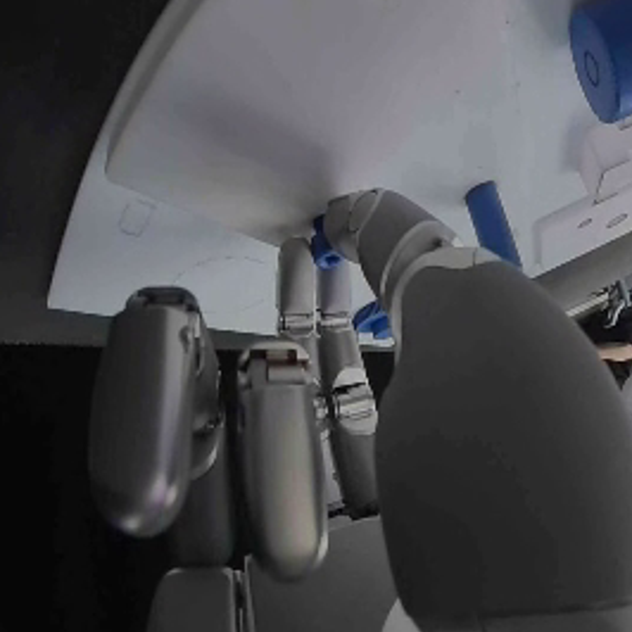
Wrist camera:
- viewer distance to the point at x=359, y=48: 70 millimetres
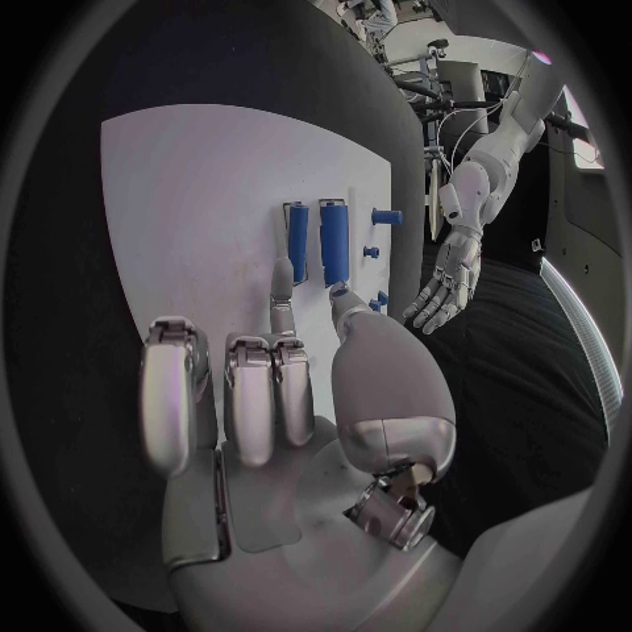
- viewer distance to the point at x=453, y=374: 687 millimetres
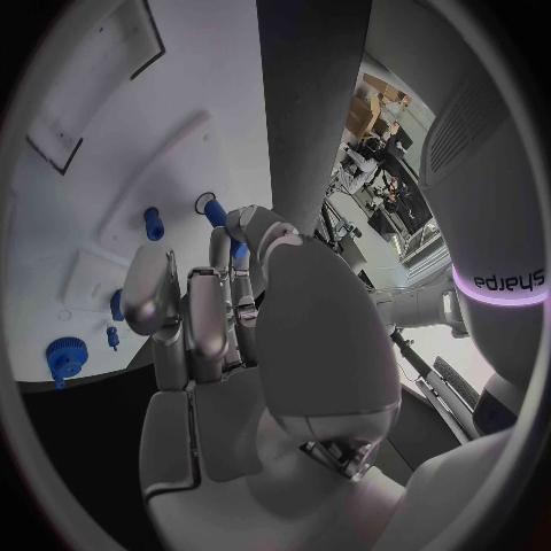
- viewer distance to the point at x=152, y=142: 67 millimetres
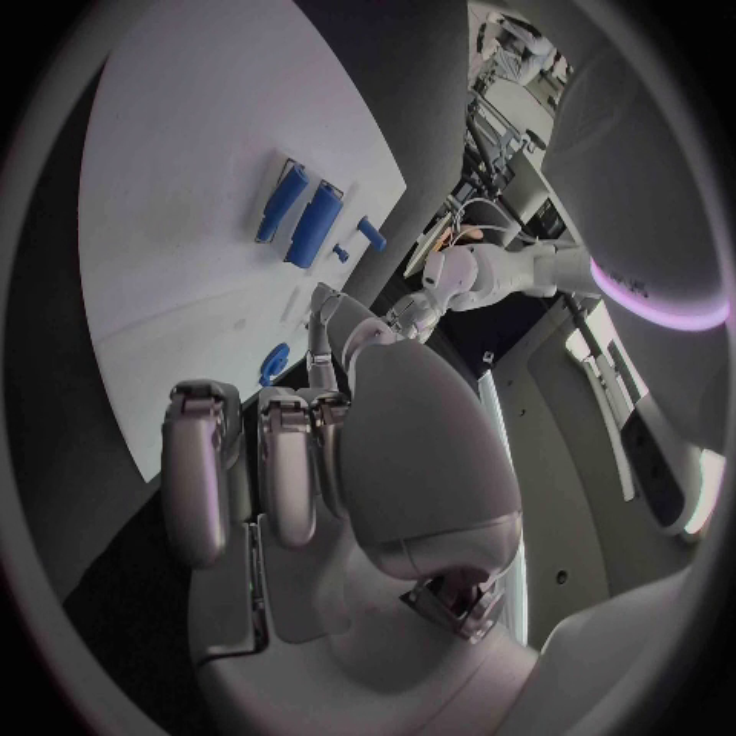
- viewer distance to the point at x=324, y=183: 138 millimetres
